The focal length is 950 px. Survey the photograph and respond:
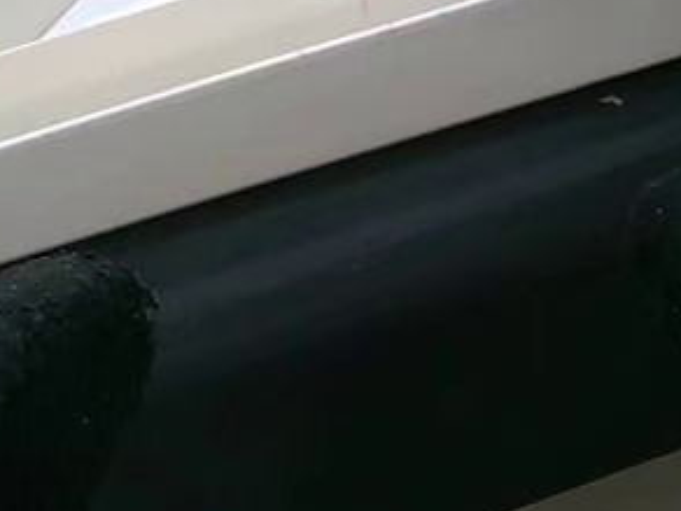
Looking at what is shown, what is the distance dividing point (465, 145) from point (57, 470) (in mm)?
164

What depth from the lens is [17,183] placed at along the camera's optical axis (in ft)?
0.691

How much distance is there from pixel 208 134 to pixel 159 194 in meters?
0.020

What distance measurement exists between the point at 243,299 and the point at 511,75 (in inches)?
3.20

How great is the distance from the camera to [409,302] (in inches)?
8.68

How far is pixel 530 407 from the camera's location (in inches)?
9.52

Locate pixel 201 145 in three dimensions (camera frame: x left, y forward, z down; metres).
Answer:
(0.031, 0.215, -0.025)

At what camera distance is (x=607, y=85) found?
0.231 metres

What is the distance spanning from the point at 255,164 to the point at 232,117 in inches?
0.63

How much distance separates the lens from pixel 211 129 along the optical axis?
0.212 meters

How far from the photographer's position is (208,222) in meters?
0.227

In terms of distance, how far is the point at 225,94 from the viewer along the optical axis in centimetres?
20.6

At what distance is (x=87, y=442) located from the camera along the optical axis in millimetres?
87

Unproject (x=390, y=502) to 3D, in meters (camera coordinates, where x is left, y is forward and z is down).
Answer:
(-0.013, 0.256, 0.065)

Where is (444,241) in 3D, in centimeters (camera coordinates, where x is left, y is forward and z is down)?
(-2.4, 21.6, -0.3)

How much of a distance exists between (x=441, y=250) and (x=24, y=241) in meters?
0.097

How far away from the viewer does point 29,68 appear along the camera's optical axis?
236 mm
